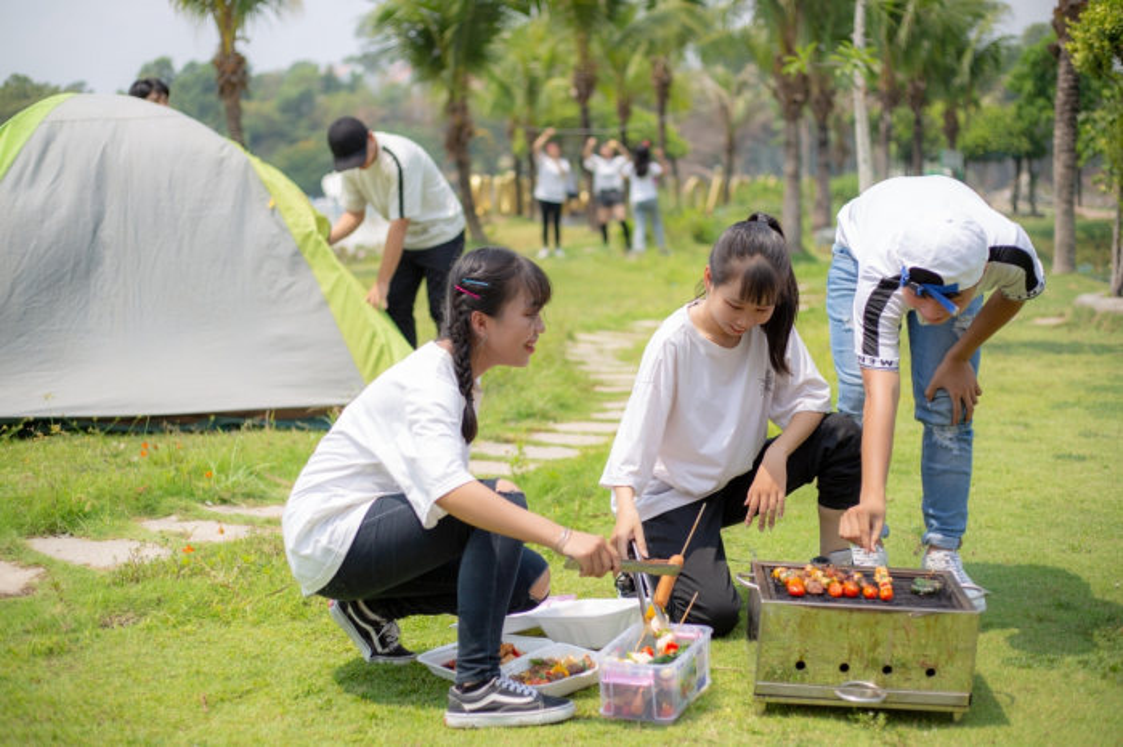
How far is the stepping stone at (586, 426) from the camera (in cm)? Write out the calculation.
Endpoints: (552, 427), (618, 427)
Real size: about 36.8 cm
Size in pixels = 618 - 552 = 66 px
Focal length: about 980 px
Distance = focal length * real size / size in pixels = 980 * 36.8 / 66 = 546.4 cm
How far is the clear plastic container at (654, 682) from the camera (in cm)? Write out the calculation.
Endpoints: (598, 675), (710, 675)
Real size: about 26.2 cm
Size in pixels = 710 - 598 = 112 px
Distance = focal length * real size / size in pixels = 980 * 26.2 / 112 = 229.2 cm
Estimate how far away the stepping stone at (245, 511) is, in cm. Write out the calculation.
Endpoints: (207, 507), (283, 510)
Real size: about 31.2 cm
Size in pixels = sqrt((283 - 207)^2 + (510 - 507)^2) = 76 px
Distance = focal length * real size / size in pixels = 980 * 31.2 / 76 = 402.3 cm
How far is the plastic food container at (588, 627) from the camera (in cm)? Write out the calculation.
Endpoints: (535, 619), (642, 619)
Real size: about 29.4 cm
Size in pixels = 642 - 535 = 107 px
Distance = focal length * real size / size in pixels = 980 * 29.4 / 107 = 269.3 cm
